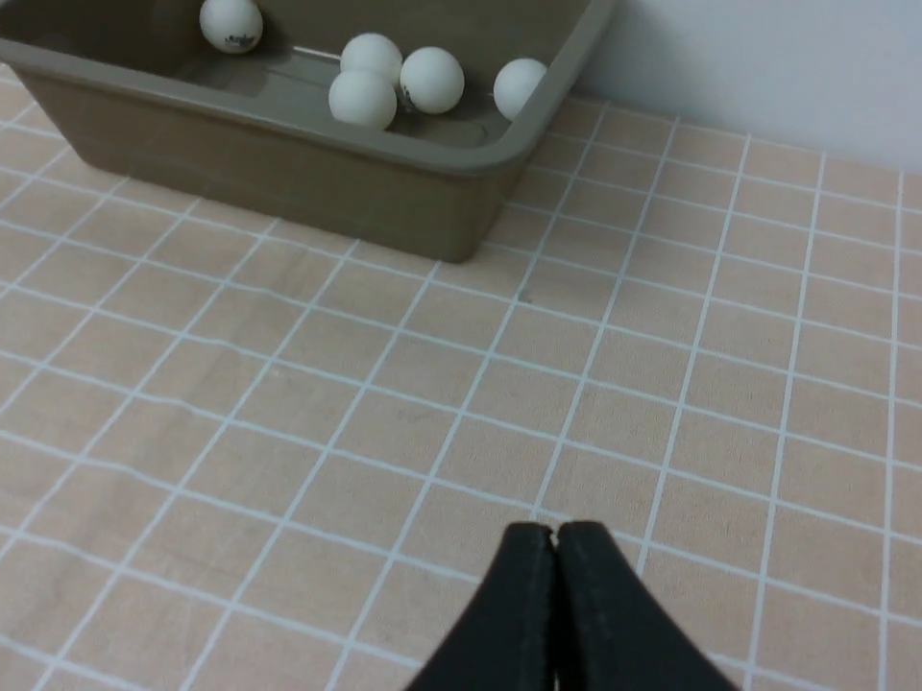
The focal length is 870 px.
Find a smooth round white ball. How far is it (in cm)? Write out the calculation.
Position in the image: (432, 75)
Edges: (410, 102), (455, 58)
Apparent size = √((455 - 410)² + (102 - 58)²) = 63 px
Physical size ≈ 4.0 cm
Distance = focal length × physical size / apparent size = 870 × 4.0 / 63 = 55.2 cm
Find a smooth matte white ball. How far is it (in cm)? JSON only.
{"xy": [231, 41], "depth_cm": 58.9}
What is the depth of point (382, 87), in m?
0.534
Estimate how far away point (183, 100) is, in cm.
40.8
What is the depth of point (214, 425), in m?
0.390
